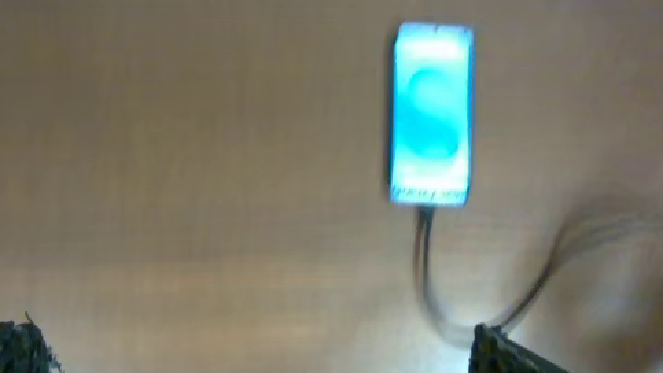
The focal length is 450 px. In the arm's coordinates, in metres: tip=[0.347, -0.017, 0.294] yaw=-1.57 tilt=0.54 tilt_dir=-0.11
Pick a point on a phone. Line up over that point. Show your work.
Phone: at (433, 88)
Spot straight below the gripper: (243, 258)
Error right in the picture: about 0.174 m
Error up in the picture: about 0.159 m
Picture right, in the arm's axes = (cos(yaw), sin(yaw)) = (cos(-1.57), sin(-1.57)) = (0.001, -1.000)
Picture up, in the arm's axes = (-sin(yaw), cos(yaw)) = (1.000, 0.001)
Move = error right * picture right + error up * picture up = 0.174 * (0.001, -1.000) + 0.159 * (1.000, 0.001) = (0.159, -0.174) m
Goal = tip + move = (0.347, -0.017) + (0.159, -0.174) = (0.506, -0.191) m
Length of the move = sqrt(0.159^2 + (-0.174)^2) = 0.236 m
Lined up before moving (within 0.02 m)? 0.236 >= 0.02, so no
